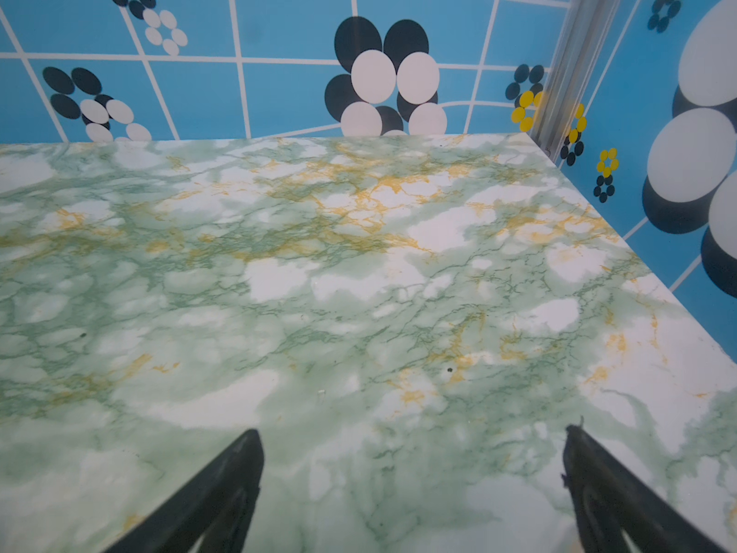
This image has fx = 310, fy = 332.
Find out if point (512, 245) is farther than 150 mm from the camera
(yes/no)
Yes
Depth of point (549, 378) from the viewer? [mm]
About 182 mm
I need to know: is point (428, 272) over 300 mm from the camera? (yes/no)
No
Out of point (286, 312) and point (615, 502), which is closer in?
Point (615, 502)
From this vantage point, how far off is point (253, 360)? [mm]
About 196 mm
